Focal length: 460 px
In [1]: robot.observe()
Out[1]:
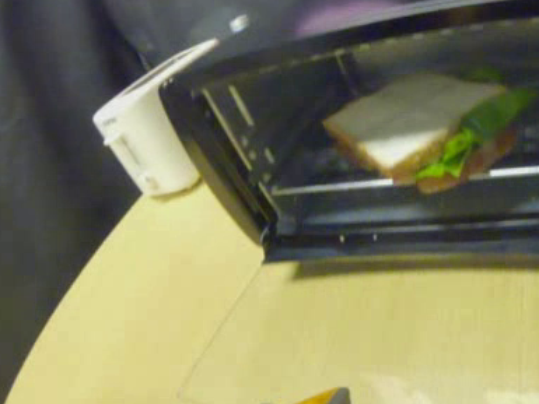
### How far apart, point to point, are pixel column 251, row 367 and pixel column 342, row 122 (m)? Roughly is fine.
About 0.22 m

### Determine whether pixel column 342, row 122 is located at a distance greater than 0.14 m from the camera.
Yes

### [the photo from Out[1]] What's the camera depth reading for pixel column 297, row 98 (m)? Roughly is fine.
About 0.41 m

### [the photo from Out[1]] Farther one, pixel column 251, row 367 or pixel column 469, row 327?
Pixel column 251, row 367

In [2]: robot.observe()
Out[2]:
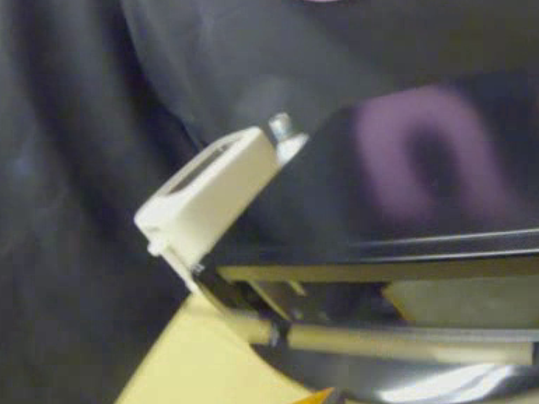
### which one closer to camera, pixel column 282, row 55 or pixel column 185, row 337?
Pixel column 185, row 337

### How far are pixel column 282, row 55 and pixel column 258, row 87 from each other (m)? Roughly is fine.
About 0.10 m

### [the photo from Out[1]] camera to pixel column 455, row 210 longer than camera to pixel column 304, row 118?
No

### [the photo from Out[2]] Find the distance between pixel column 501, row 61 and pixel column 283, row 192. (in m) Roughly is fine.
About 0.44 m

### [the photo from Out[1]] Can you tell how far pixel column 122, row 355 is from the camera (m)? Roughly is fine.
About 0.43 m

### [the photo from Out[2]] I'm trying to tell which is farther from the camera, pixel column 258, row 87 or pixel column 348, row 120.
Pixel column 258, row 87

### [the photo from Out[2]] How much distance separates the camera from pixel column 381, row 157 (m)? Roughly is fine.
About 0.26 m

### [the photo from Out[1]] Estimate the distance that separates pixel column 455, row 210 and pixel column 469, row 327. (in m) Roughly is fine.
About 0.10 m

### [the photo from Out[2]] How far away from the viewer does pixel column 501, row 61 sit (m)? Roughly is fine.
About 0.54 m

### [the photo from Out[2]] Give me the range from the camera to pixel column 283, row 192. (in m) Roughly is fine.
About 0.29 m

